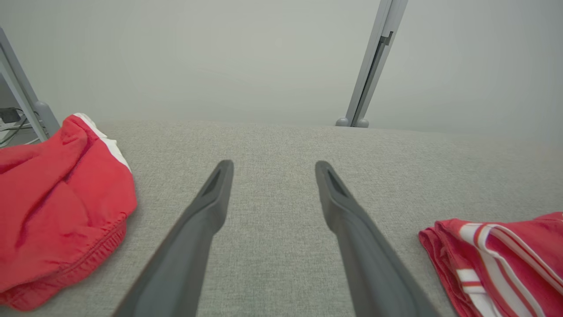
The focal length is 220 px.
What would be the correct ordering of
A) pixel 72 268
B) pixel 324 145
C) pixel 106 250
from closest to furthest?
pixel 72 268
pixel 106 250
pixel 324 145

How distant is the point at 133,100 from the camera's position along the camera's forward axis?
2.111ft

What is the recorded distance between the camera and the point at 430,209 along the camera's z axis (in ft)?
0.802

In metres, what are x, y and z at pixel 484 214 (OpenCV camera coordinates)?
(0.238, 0.072, 0.244)

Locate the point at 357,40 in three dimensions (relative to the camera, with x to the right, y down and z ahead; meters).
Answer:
(0.202, -0.299, 0.567)

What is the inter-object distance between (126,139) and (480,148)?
59.9cm

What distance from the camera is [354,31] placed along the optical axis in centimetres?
55.4

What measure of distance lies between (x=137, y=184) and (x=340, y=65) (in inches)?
22.26

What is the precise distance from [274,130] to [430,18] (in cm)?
52.9

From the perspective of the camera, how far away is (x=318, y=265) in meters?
0.187

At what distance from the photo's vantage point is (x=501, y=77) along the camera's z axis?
63.3cm

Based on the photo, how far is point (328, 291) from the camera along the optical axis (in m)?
0.172

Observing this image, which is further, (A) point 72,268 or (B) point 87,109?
(B) point 87,109

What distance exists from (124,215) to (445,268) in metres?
0.284

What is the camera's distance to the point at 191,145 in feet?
1.035

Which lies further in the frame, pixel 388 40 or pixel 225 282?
pixel 388 40

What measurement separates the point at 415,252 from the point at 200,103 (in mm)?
640

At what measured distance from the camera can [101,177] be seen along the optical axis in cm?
23.0

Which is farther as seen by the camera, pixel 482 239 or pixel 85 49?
pixel 85 49

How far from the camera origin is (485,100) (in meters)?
0.679

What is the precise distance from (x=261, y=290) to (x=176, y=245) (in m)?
0.134

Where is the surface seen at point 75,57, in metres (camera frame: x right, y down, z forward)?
(-0.558, -0.262, 0.560)

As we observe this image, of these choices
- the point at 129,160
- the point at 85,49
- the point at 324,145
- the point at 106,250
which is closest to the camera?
the point at 106,250
